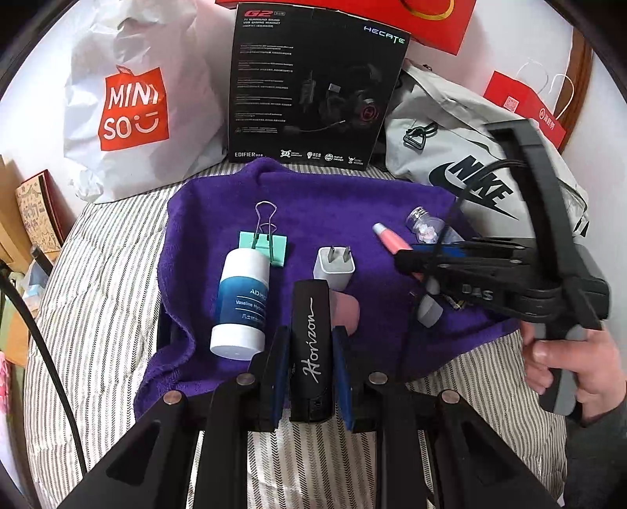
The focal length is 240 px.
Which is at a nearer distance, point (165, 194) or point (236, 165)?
point (165, 194)

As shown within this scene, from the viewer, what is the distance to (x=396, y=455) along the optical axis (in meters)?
0.04

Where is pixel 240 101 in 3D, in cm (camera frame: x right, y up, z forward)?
(-8.6, 21.0, 23.3)

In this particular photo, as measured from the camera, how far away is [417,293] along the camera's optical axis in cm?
21.6

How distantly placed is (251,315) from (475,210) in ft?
1.06

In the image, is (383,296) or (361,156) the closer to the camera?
(383,296)

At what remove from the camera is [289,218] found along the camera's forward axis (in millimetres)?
248

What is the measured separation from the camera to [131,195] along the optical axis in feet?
0.78

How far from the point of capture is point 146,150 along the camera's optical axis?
190 mm

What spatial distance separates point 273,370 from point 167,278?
115 mm

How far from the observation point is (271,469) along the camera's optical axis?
0.388 ft

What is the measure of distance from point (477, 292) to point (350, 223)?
6.61 inches

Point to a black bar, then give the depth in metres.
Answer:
[312, 345], 0.113 metres

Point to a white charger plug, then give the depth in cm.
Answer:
[333,268], 18.3 cm

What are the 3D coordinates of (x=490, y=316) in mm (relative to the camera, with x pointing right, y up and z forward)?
(202, -51, 211)

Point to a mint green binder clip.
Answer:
(263, 250)

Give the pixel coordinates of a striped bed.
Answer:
(98,297)

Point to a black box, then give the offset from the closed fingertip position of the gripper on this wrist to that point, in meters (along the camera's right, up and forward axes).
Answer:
[313,86], offset (0.005, 0.262, 0.099)

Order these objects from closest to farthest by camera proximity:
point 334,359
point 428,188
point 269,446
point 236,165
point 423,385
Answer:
point 334,359
point 269,446
point 423,385
point 428,188
point 236,165

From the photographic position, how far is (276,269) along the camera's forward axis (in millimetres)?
208

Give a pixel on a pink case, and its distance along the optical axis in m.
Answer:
(347,311), 0.173 m

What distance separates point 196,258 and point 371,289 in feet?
0.52

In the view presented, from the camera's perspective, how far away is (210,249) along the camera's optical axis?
208 millimetres
